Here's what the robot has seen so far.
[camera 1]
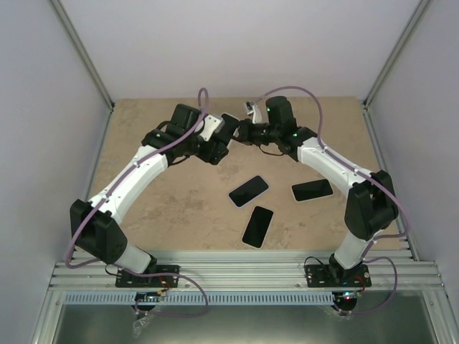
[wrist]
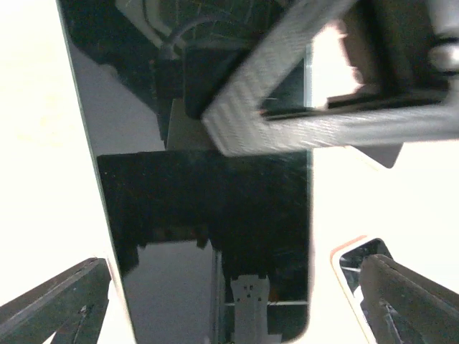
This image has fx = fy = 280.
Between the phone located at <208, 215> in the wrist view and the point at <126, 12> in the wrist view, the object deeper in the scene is the phone located at <208, 215> in the wrist view.
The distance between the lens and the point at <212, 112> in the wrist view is 8 centimeters.
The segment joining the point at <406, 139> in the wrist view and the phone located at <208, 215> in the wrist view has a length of 6 centimeters.
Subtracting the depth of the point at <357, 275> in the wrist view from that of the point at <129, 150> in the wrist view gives -24 centimeters.
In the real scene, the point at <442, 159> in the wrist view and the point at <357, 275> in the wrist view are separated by 23 centimeters, point to point.
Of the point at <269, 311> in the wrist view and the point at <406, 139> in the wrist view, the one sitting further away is the point at <269, 311> in the wrist view.
